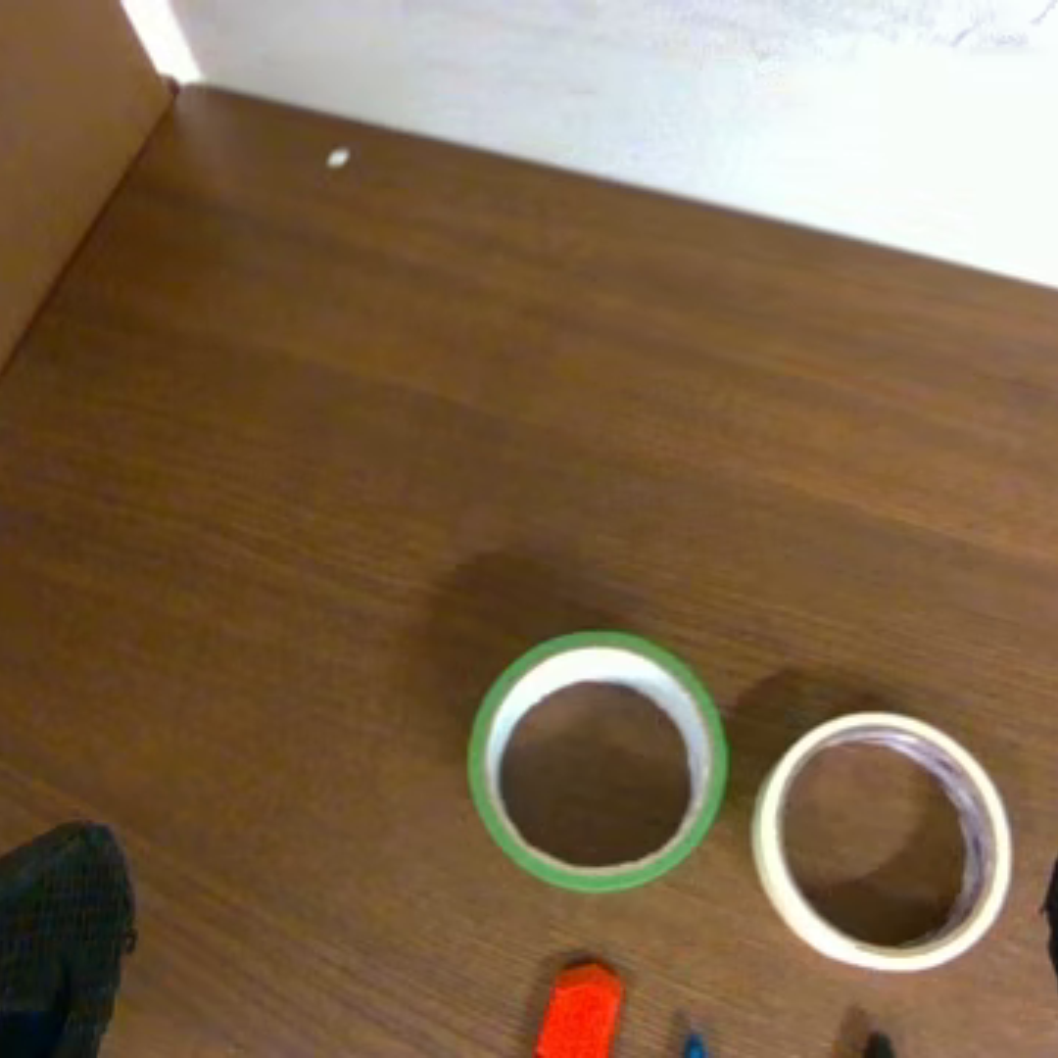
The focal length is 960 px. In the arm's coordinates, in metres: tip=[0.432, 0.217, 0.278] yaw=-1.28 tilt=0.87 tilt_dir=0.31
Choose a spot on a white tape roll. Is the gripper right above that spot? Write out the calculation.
White tape roll: at (868, 730)
Where the gripper would land: (605, 927)
Gap right in the image ≈ 0.102 m
Gap up in the image ≈ 0.072 m
Image right, in the arm's axes = (cos(yaw), sin(yaw)) = (cos(-1.28), sin(-1.28)) = (0.287, -0.958)
Image up, in the arm's axes = (-sin(yaw), cos(yaw)) = (0.958, 0.287)
Move = gap right × image right + gap up × image up = 0.102 × (0.287, -0.958) + 0.072 × (0.958, 0.287) = (0.098, -0.077) m
New position = tip + move = (0.432, 0.217) + (0.098, -0.077) = (0.530, 0.140) m
Distance to move = √(0.098² + (-0.077)²) = 0.125 m
Lined up (within 0.02 m)? 0.125 ≥ 0.02, so no
